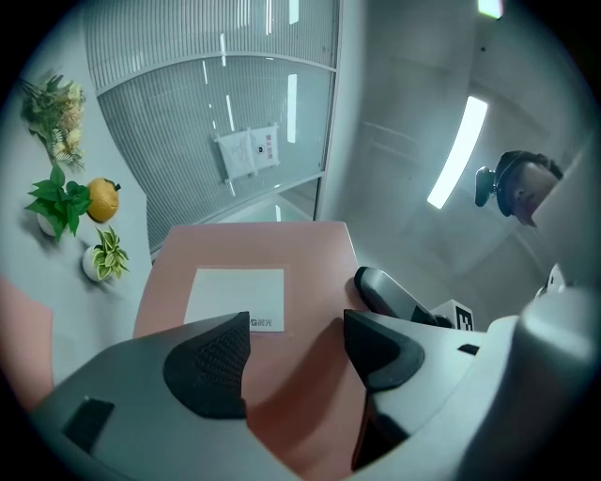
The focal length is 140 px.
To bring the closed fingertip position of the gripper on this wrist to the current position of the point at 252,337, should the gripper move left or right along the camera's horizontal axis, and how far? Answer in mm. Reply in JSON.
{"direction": "left", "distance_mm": 40}

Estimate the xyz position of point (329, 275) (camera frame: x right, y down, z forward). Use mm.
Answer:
(26, 28, 118)

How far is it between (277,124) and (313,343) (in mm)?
1324

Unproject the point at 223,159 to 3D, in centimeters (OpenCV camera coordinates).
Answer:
(-53.7, -59.3, 85.3)

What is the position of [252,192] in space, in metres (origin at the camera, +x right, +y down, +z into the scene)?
(-0.419, -0.455, 1.202)

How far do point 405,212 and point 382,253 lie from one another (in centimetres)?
77.6

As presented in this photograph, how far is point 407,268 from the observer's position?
6.791 feet

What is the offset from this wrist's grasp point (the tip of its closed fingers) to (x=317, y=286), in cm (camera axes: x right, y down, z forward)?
(0.8, -1.7, 0.6)

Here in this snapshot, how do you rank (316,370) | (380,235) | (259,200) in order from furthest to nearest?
1. (380,235)
2. (259,200)
3. (316,370)

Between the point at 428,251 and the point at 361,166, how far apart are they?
178.2 centimetres

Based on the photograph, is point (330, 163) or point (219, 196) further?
point (330, 163)

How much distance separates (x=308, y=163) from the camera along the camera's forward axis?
1.419 m

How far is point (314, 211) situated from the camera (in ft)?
7.246

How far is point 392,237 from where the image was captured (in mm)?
2268

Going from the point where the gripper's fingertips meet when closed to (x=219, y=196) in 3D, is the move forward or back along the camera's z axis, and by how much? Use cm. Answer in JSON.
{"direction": "forward", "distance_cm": 91.1}

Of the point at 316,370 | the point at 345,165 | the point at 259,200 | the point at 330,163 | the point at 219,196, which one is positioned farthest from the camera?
the point at 345,165

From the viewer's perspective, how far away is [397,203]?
1.883 meters

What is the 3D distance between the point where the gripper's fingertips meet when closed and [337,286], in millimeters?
30

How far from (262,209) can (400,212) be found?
2402 mm

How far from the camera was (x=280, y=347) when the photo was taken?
83mm

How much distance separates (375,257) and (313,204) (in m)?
1.353

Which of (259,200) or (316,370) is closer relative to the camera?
(316,370)

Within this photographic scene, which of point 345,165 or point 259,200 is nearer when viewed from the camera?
point 259,200

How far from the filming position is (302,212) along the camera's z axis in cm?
244.4

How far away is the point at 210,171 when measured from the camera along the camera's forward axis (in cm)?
85.2

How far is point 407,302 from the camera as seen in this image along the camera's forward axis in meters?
0.101

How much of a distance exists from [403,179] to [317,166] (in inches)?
48.21
